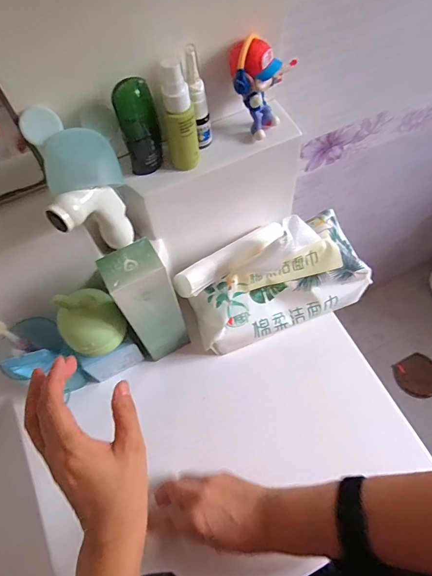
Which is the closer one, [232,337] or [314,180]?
[232,337]

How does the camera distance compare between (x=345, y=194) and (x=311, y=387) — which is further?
(x=345, y=194)

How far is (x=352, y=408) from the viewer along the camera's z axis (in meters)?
0.490

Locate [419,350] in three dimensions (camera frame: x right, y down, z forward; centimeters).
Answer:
(68.7, 21.2, 130.6)

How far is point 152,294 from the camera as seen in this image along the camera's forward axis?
1.222 feet

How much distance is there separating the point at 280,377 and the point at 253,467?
0.399 feet

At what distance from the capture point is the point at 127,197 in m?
0.376

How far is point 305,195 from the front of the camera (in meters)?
0.640

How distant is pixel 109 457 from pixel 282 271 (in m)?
0.276

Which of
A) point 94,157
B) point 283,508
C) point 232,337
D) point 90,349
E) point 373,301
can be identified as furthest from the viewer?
point 373,301

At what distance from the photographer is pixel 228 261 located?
0.446 m

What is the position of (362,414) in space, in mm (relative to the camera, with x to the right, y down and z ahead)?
(184, 159, 485)

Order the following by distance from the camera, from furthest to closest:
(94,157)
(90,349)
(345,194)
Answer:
1. (345,194)
2. (90,349)
3. (94,157)

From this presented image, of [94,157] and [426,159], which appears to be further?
[426,159]

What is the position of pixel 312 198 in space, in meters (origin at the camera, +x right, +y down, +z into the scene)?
(0.164, -0.153, 0.657)

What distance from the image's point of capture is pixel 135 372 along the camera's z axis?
1.664ft

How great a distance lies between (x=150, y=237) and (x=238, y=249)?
10.2cm

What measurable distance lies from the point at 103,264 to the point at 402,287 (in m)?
1.207

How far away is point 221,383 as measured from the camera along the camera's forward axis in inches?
20.81

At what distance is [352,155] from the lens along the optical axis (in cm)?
61.8

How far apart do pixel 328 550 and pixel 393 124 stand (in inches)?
22.53

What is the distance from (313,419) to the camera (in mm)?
504

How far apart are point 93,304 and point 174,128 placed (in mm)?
181
